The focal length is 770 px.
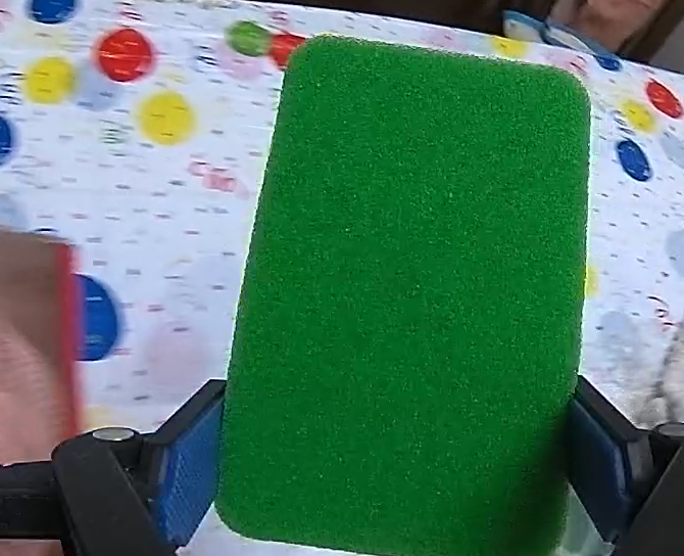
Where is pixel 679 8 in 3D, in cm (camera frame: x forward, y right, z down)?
(116.6, 57.9, -45.7)

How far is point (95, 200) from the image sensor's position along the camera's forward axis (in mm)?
419

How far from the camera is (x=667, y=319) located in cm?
51.2

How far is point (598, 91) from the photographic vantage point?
0.641 m

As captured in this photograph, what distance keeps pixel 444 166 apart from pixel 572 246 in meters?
0.027

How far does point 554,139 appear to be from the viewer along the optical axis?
135 mm

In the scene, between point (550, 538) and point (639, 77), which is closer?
point (550, 538)

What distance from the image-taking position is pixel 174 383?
376 mm

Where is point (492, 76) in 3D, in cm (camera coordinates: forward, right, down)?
(13.8, 2.8, -3.8)

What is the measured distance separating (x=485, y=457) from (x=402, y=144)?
57 millimetres

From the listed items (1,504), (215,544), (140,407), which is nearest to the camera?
(1,504)

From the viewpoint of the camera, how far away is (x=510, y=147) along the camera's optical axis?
135 millimetres

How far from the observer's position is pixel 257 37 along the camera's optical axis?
536 mm

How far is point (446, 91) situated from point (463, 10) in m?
1.958

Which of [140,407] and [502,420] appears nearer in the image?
[502,420]

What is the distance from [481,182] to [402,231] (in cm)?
1.7

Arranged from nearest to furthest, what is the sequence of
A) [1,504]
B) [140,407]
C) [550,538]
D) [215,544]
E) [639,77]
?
1. [1,504]
2. [550,538]
3. [215,544]
4. [140,407]
5. [639,77]

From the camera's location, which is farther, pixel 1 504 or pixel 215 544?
pixel 215 544

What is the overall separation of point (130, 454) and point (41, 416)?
18.1 centimetres

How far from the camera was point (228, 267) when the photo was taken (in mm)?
424

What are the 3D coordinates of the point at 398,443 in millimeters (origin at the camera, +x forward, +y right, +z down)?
(129, 9, 28)

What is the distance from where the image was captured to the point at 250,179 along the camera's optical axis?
1.518 feet

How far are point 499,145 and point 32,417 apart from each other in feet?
0.664
